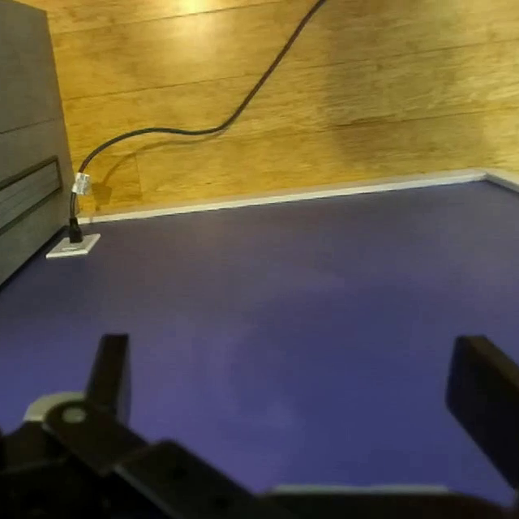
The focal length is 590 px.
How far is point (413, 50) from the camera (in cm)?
124.4
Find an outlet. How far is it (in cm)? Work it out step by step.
Location: (87, 242)
Endpoints: (49, 251), (96, 243)
Size in the image = sqrt((96 - 49)^2 + (251 - 243)^2) = 48 px
Physical size ≈ 8.9 cm
Distance = focal length * physical size / size in the image = 590 * 8.9 / 48 = 109.4 cm
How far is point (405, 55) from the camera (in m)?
1.25
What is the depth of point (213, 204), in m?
1.32
